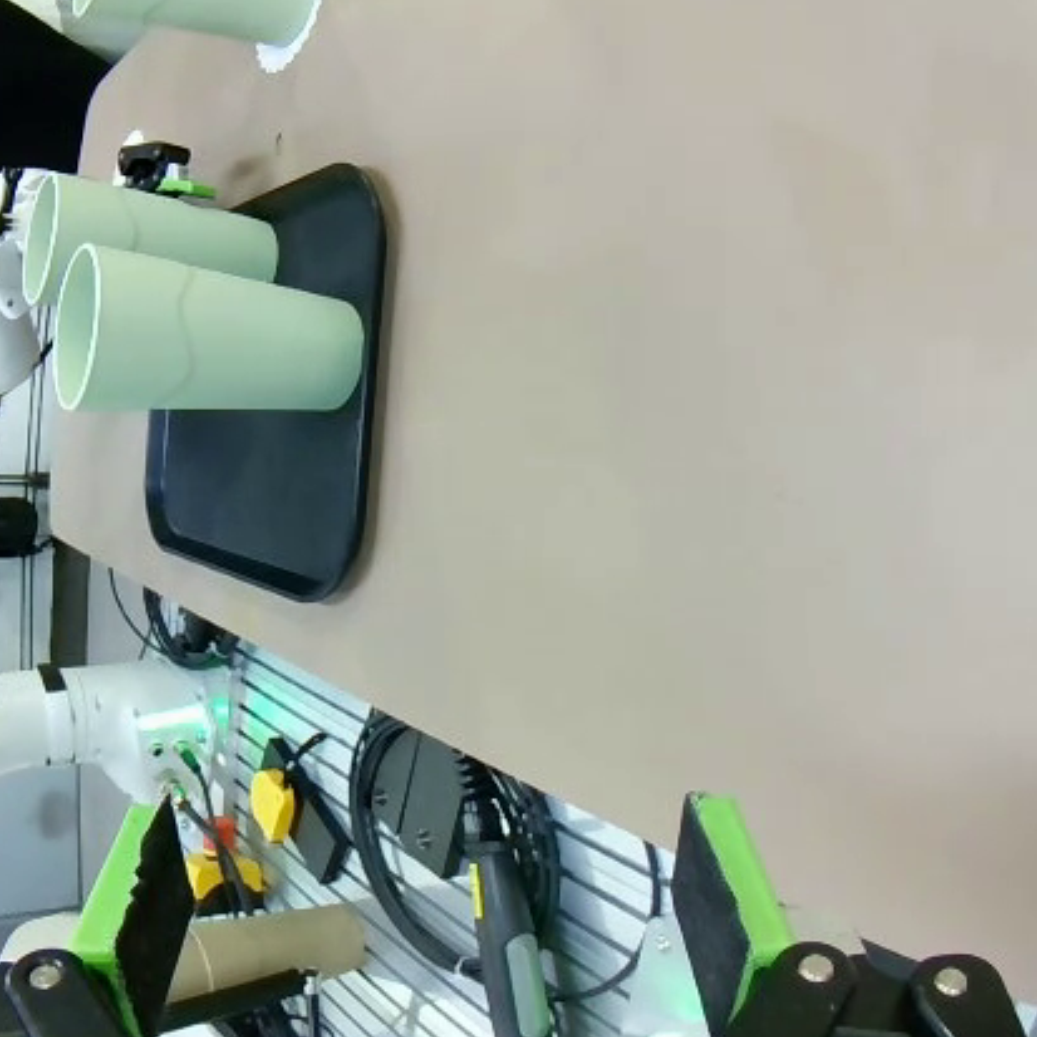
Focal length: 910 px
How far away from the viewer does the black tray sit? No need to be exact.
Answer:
24 in.
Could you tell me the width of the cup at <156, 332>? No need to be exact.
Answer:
3 in.
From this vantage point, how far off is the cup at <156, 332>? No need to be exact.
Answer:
17 in.
